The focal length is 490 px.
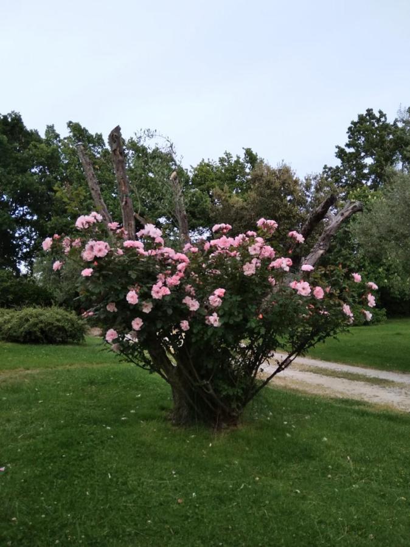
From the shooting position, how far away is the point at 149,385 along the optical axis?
7.68m

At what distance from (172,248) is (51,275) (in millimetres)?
20879

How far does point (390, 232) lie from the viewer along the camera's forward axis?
1209 centimetres

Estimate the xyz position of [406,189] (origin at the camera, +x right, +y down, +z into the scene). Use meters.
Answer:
(4.58, -1.91, 11.22)

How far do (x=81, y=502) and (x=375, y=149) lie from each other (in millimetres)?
39908

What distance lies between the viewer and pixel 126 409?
6.07 metres

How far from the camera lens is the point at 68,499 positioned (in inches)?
143

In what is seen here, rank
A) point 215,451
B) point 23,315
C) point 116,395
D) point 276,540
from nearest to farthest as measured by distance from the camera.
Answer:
point 276,540 → point 215,451 → point 116,395 → point 23,315

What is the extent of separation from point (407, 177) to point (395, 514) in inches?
377

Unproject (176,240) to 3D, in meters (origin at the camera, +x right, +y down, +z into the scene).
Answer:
(-0.38, -0.43, 6.43)

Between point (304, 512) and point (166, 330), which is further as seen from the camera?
point (166, 330)

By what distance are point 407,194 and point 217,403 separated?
26.6ft

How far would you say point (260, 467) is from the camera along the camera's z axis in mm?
4336

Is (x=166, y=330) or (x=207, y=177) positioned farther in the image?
(x=207, y=177)

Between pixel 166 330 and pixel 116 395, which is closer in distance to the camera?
pixel 166 330

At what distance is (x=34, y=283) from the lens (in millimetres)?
21375

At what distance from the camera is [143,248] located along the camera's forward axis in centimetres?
452

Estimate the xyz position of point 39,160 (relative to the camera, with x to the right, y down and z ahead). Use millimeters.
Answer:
(-10559, -7188, 31469)

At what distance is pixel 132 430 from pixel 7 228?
93.9ft

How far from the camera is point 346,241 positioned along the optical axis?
80.8 feet

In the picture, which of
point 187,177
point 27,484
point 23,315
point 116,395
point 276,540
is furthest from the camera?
point 187,177

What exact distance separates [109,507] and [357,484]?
2013mm

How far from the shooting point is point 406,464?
4641 millimetres
